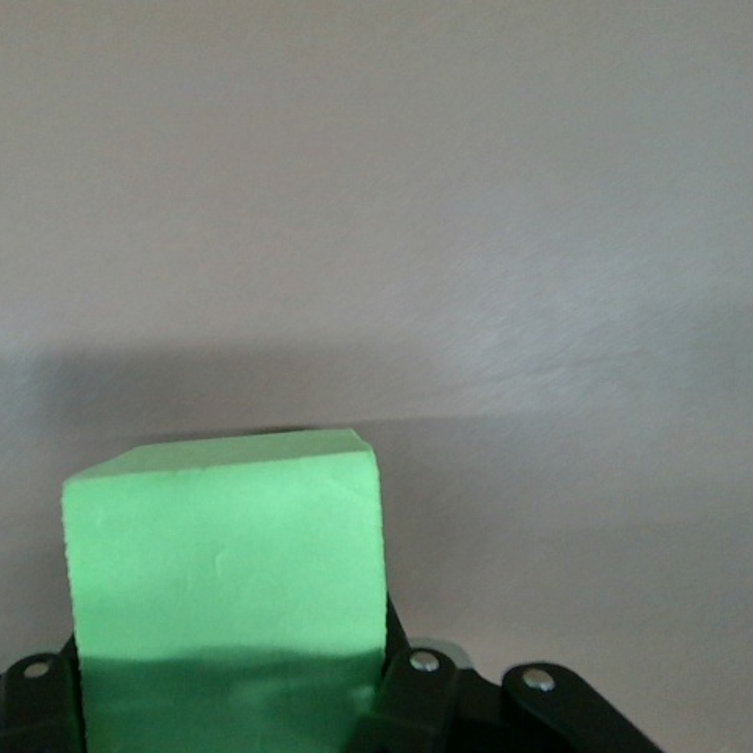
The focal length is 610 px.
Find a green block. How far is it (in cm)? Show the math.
Position in the image: (226, 557)
Edges: (74, 609), (384, 587)
Span in pixels = sqrt((384 - 74)^2 + (609 - 587)^2) = 311 px
True span ≈ 5.7 cm
Distance from the camera = focal length * true span / span in pixels = 610 * 5.7 / 311 = 11.2 cm
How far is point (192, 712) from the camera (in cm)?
11.0
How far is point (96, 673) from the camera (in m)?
0.111
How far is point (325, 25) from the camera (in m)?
0.203
